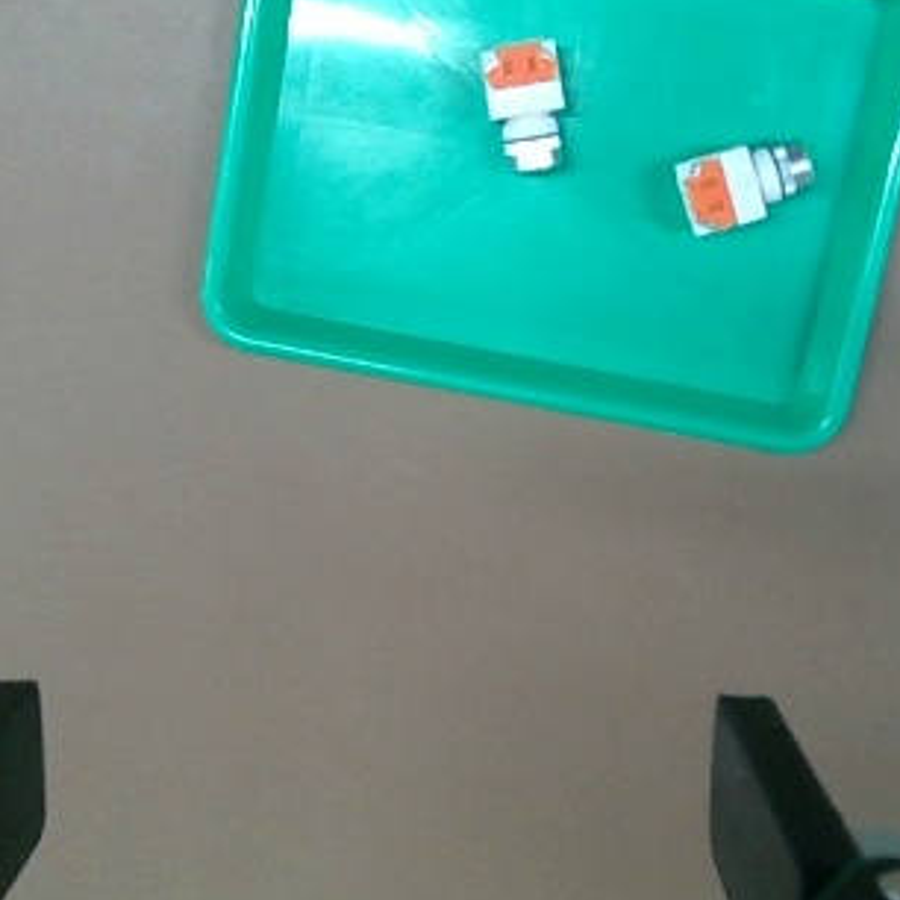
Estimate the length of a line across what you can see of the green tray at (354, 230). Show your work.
Physical size ≈ 33.8 cm
Opposite edges: (231, 94), (898, 211)
Size in pixels = √((898 − 231)² + (211 − 94)²) = 677 px
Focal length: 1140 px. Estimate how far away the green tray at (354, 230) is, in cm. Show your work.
Distance = focal length × physical size / size in pixels = 1140 × 33.8 / 677 = 56.9 cm
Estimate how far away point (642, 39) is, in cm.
58.0
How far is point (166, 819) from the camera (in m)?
0.673
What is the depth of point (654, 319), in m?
0.604
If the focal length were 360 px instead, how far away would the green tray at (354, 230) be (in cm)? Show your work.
Distance = focal length × physical size / size in pixels = 360 × 33.8 / 677 = 18.0 cm
